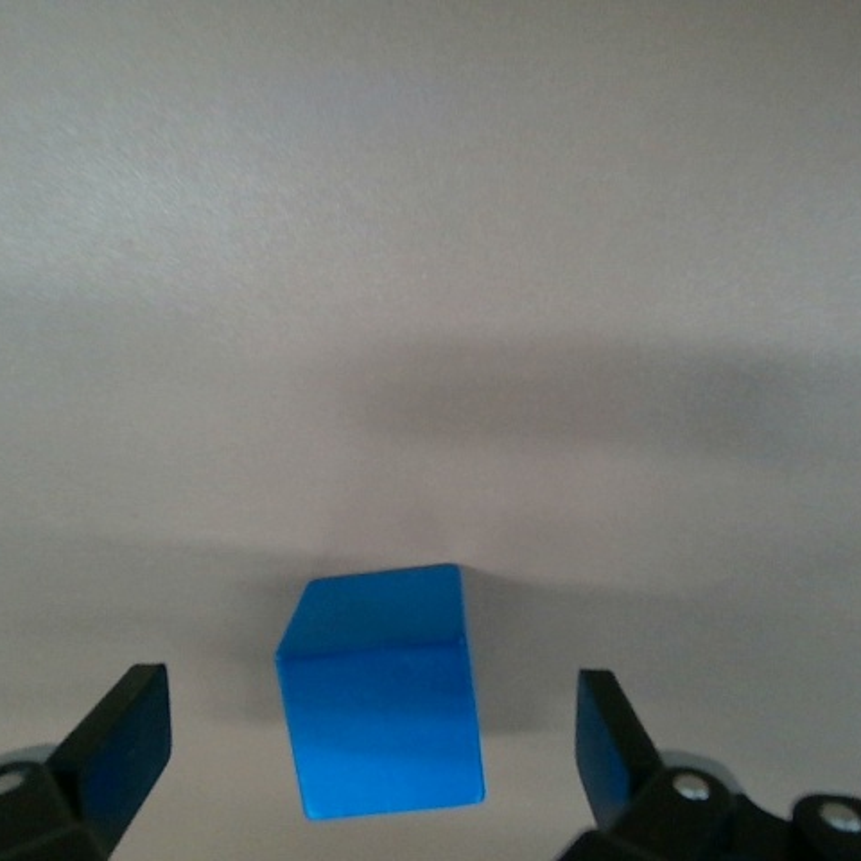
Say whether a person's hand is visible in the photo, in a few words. No, no hand is visible.
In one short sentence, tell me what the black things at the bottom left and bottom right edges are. They are the two fingers of a gripper.
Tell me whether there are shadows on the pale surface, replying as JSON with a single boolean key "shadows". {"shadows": true}
